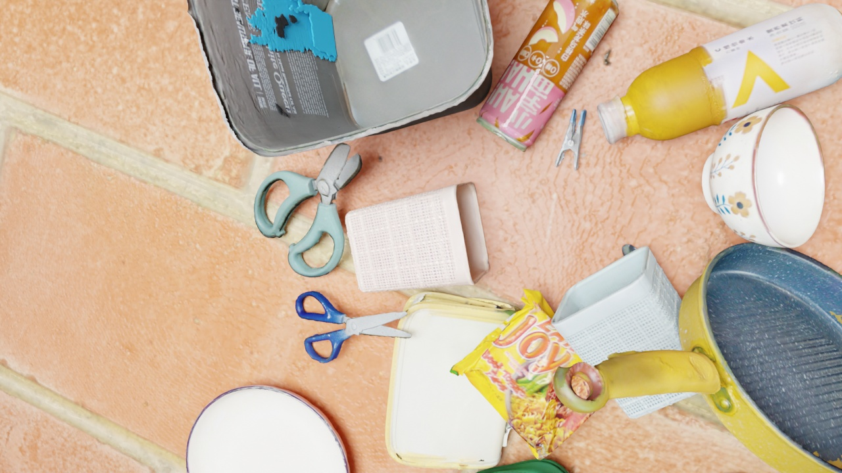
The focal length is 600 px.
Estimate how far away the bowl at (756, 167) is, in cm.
50.0
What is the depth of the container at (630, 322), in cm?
52.7
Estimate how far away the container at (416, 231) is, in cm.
57.1
